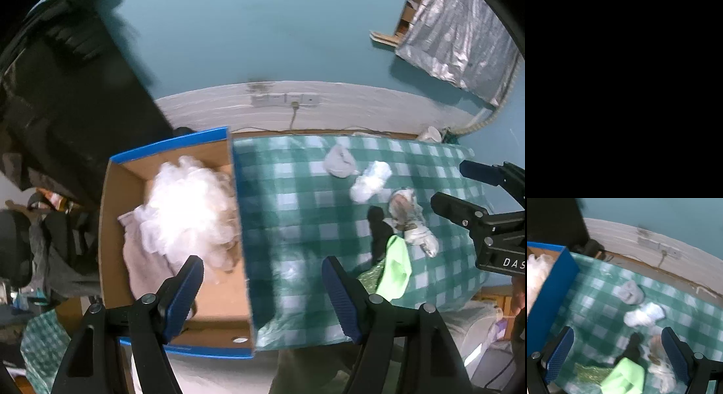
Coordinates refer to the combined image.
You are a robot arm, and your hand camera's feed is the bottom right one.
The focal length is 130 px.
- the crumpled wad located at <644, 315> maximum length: 3.7 inches
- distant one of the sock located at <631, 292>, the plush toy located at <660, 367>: the sock
